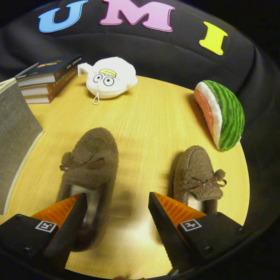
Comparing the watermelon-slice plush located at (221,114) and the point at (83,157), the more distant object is the watermelon-slice plush located at (221,114).
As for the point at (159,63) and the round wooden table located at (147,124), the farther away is the point at (159,63).
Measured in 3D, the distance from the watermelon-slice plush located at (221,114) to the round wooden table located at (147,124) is 21.2 cm.
